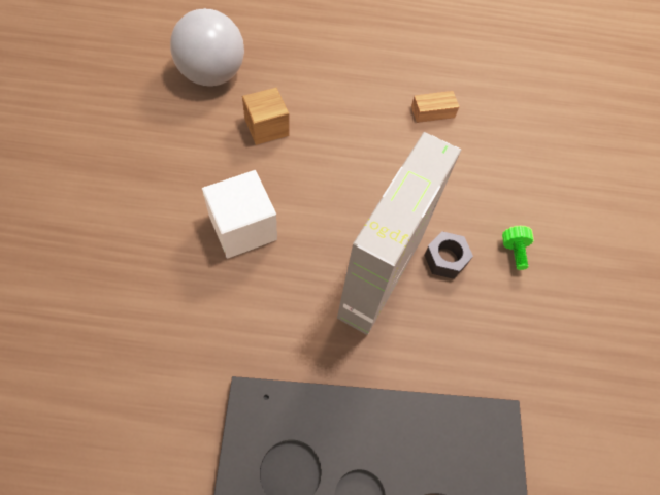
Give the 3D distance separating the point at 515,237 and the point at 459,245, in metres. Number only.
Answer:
0.046
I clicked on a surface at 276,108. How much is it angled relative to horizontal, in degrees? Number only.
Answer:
0
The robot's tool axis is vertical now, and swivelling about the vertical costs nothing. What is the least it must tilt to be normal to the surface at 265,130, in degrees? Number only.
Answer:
90
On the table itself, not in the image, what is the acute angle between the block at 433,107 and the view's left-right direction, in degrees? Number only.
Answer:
12
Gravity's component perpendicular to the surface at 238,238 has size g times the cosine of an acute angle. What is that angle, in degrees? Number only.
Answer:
90
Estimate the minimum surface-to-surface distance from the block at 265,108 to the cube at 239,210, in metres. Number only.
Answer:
0.057
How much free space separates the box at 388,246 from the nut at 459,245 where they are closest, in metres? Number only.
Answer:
0.008
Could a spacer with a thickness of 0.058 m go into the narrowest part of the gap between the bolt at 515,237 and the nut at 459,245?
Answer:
no
